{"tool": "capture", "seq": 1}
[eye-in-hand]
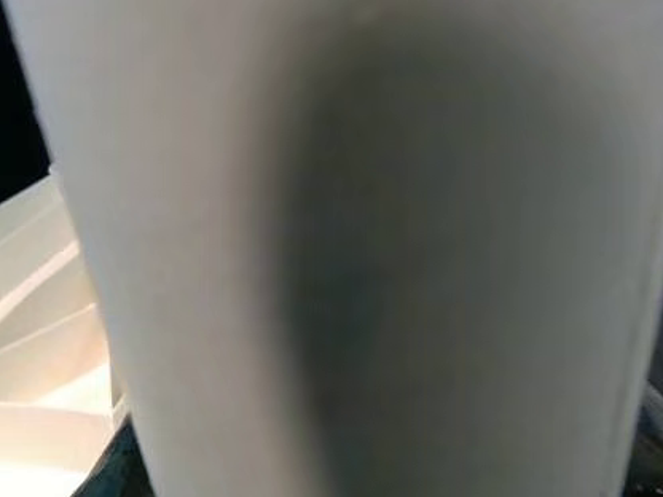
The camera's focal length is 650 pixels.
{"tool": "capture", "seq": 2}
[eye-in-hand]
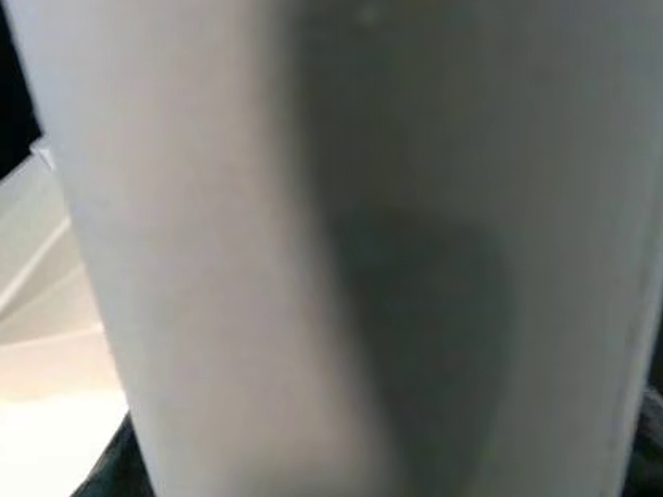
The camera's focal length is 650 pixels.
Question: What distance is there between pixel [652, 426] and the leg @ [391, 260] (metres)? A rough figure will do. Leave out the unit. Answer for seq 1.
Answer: 0.04

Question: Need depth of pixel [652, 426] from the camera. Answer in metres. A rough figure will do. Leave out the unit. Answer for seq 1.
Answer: 0.07

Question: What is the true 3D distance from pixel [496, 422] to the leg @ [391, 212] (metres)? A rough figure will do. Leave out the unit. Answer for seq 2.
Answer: 0.02

